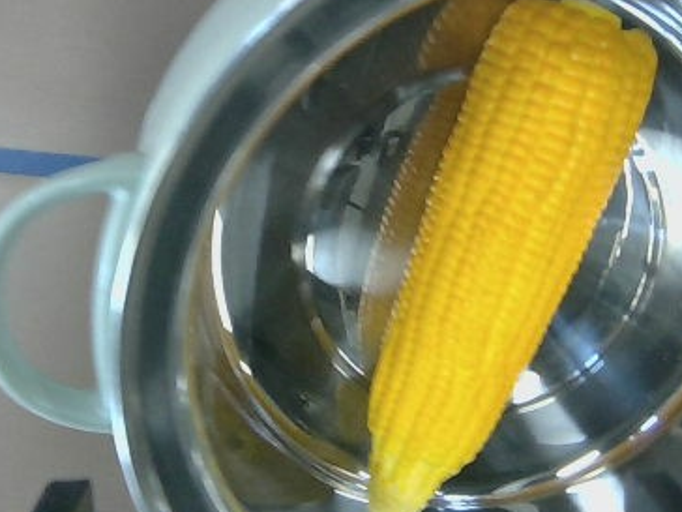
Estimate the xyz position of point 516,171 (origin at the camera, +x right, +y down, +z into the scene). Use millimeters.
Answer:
(48, -23, 241)

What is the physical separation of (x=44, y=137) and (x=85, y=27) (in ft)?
0.145

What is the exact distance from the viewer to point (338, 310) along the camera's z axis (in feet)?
1.008

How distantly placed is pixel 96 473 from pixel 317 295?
0.136 m

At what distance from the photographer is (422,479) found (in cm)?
28.8

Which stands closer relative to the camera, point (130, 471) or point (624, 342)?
point (130, 471)

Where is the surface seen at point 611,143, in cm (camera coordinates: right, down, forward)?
(7.4, -3.1, 24.2)

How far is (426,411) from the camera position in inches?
10.86

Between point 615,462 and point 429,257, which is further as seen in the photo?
point 615,462

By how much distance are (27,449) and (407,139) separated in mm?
204

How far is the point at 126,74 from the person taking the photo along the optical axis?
1.010ft

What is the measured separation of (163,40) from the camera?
30.5 centimetres

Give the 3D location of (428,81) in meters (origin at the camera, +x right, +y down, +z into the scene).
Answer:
(0.028, -0.056, 0.277)

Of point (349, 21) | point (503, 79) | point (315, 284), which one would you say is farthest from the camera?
point (315, 284)

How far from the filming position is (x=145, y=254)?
0.190m

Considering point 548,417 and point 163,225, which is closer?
point 163,225

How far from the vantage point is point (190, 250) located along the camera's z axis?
0.195 metres

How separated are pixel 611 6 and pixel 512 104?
0.136 ft

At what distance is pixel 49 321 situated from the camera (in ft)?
1.109

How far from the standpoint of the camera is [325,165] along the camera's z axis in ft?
0.940

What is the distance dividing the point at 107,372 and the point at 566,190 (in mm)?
131

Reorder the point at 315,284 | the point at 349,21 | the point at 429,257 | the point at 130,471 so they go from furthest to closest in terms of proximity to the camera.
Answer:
the point at 315,284
the point at 429,257
the point at 130,471
the point at 349,21

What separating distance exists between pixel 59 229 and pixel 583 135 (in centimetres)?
19.5
